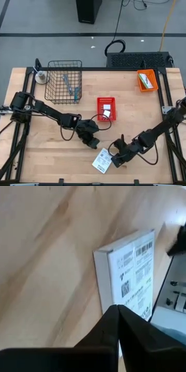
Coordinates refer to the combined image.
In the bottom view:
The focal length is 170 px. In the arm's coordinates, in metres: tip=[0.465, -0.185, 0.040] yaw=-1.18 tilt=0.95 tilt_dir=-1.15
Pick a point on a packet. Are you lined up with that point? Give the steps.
Packet: pixel (133, 274)
Spot straight below the gripper: (76, 297)
Gap right in the picture ≈ 0.057 m
Gap up in the picture ≈ 0.008 m
Picture right, in the arm's axes = (cos(yaw), sin(yaw)) = (cos(-1.18), sin(-1.18)) = (0.381, -0.925)
Picture up, in the arm's axes = (-sin(yaw), cos(yaw)) = (0.925, 0.381)
Move = gap right × picture right + gap up × picture up = 0.057 × (0.381, -0.925) + 0.008 × (0.925, 0.381) = (0.029, -0.050) m
New position = tip + move = (0.465, -0.185) + (0.029, -0.050) = (0.494, -0.235) m
Length of the move = √(0.029² + (-0.050)²) = 0.058 m
Lined up (within 0.02 m)? 0.058 ≥ 0.02, so no
